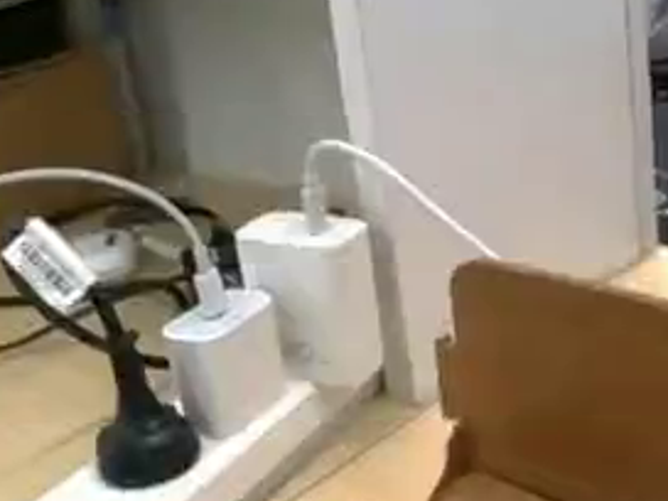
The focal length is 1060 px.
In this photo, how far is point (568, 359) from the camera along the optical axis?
0.220m

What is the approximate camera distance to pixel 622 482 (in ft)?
0.734

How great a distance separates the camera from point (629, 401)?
8.40 inches

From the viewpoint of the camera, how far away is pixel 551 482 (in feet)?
0.783

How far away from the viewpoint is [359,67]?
0.384 metres

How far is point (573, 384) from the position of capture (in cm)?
22.2

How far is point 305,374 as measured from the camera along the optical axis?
1.338 ft
